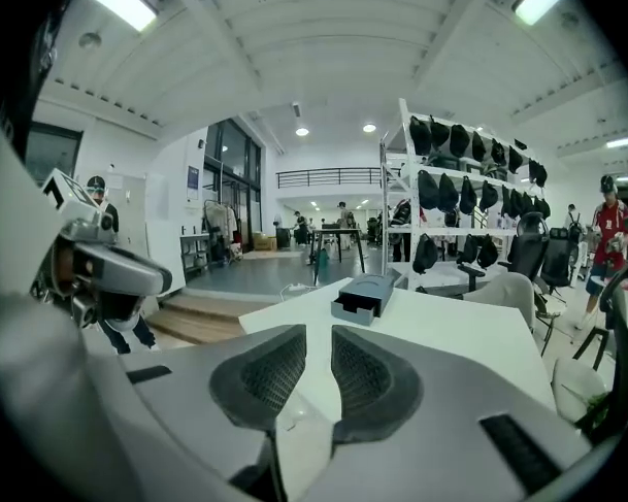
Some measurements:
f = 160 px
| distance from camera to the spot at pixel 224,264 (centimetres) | 339 |
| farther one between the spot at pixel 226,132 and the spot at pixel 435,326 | spot at pixel 226,132 |
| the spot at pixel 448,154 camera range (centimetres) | 90 |
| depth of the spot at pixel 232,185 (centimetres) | 443 |
